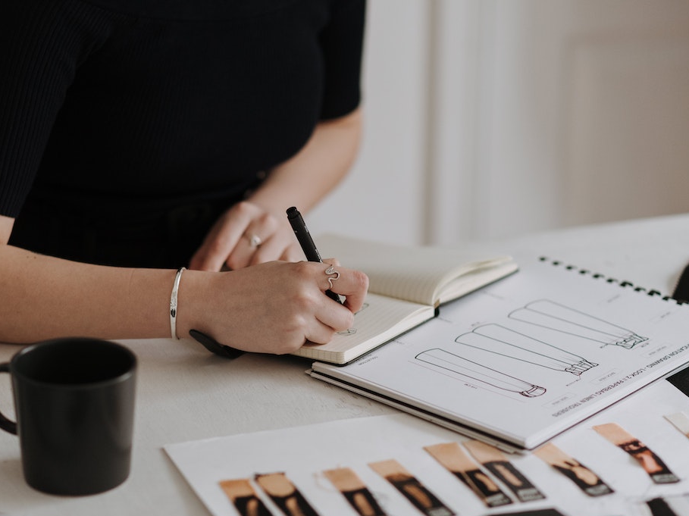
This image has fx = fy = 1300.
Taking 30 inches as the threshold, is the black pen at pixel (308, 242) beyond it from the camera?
Yes.
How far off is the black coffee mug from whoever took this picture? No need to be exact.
The black coffee mug sits about 32 inches away.
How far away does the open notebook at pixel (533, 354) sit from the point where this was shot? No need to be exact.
It's roughly 40 inches from the lens.
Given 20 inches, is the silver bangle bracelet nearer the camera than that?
No.
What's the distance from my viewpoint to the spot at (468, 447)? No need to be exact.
About 36 inches.
